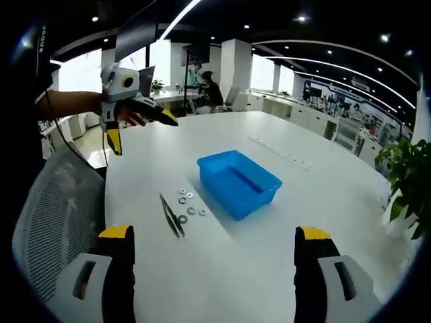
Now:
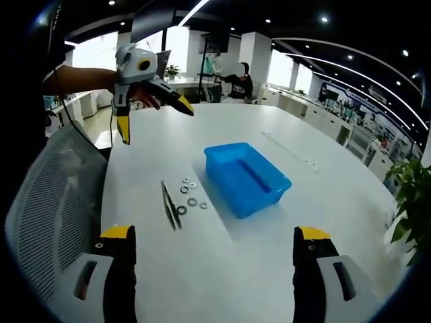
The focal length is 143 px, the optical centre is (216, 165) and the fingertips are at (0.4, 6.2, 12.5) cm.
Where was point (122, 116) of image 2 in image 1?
[112, 129]
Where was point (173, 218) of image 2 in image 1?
[176, 227]
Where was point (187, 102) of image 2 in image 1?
[172, 115]
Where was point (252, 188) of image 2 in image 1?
[246, 192]
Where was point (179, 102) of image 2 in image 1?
[164, 115]
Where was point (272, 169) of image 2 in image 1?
[263, 172]
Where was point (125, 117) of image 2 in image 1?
[115, 130]
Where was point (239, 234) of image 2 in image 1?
[237, 235]
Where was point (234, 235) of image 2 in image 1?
[233, 237]
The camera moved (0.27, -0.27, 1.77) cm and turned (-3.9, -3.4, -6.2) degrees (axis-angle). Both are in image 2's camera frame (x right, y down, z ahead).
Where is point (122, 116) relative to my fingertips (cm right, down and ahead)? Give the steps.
Match in image 1: (112, 129)
Lens distortion: too large to triangulate
Estimated depth ~ 18.5 cm
Right of the camera ~ -15.3 cm
Down from the camera ~ -7.8 cm
From the fingertips = (right, down, depth) - fingertips = (-15.3, -7.8, 18.5) - (0.4, 6.2, 12.5) = (-15.7, -14.0, 6.0) cm
Is that point where the fingertips would close? no
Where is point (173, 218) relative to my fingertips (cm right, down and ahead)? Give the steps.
Match in image 1: (176, 227)
Lens distortion: small
Corrected for the turn = (176, 227) rotated by (3.9, 3.4, 6.2) degrees = (180, 211)
Shift in x = 180 - 173 = 7 px, too small to triangulate
Estimated depth ~ 22.4 cm
Right of the camera ~ -7.4 cm
Down from the camera ~ 9.2 cm
From the fingertips = (right, down, depth) - fingertips = (-7.4, 9.2, 22.4) - (0.4, 6.2, 12.5) = (-7.8, 3.0, 9.9) cm
Is that point where the fingertips would close? no
